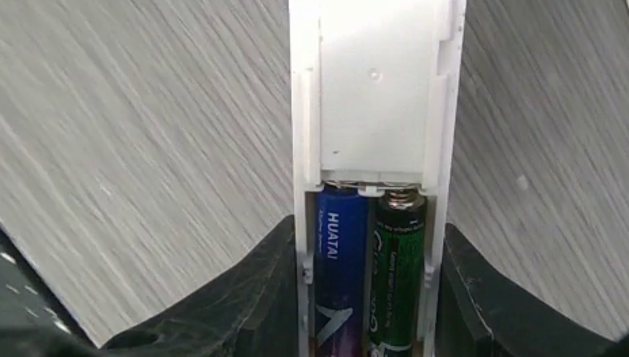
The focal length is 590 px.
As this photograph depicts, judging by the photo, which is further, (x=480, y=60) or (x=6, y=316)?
(x=6, y=316)

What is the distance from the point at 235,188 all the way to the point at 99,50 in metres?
0.061

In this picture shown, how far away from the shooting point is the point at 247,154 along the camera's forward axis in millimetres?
194

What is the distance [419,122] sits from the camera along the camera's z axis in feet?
0.327

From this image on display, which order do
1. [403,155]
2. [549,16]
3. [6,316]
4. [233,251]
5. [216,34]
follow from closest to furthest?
1. [403,155]
2. [549,16]
3. [216,34]
4. [233,251]
5. [6,316]

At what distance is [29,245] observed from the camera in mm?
229

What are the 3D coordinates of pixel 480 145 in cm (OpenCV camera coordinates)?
(5.1, -1.0, 17.4)

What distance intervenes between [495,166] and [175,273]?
119mm

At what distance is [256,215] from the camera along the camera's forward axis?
20.1 centimetres

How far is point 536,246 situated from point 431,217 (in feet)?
0.292

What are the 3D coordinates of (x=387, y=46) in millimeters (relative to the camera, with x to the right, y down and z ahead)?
(12, -22, 95)

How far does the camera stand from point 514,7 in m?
0.158

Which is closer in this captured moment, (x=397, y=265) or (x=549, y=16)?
(x=397, y=265)

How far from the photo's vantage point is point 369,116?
0.101m

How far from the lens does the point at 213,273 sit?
0.214 metres

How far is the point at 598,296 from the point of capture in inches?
7.10

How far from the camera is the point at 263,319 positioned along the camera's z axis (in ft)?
0.291

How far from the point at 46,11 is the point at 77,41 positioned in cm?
1.3

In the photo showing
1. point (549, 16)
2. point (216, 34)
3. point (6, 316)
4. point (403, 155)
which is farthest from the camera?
point (6, 316)

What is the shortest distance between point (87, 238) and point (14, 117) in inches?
1.90

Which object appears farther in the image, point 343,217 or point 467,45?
point 467,45

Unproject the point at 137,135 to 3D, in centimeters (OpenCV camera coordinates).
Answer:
(-5.8, -1.5, 20.2)
